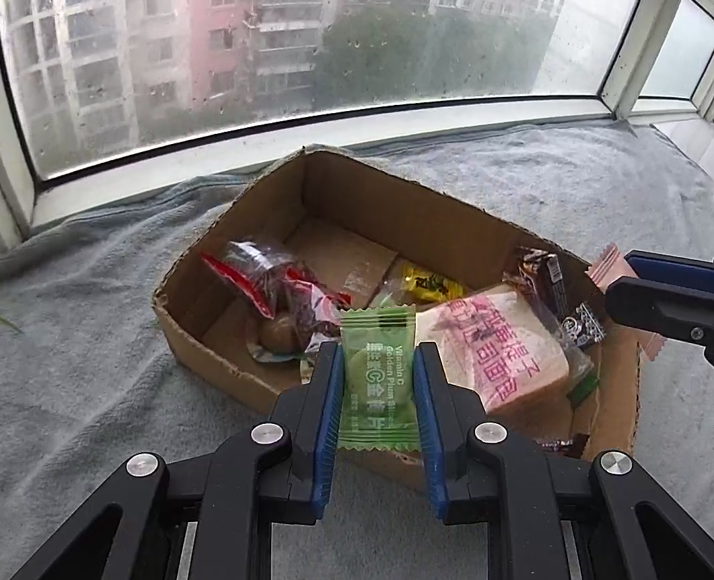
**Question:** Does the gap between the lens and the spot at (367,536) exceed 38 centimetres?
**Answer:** No

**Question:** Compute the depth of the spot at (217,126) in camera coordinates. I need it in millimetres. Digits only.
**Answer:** 335

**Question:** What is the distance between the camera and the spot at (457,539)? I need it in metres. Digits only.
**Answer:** 0.19

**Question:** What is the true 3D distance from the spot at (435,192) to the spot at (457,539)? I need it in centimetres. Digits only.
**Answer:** 22

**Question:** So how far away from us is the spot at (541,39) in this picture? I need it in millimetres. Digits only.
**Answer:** 433

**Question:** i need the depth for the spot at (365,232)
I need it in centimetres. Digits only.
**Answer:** 31

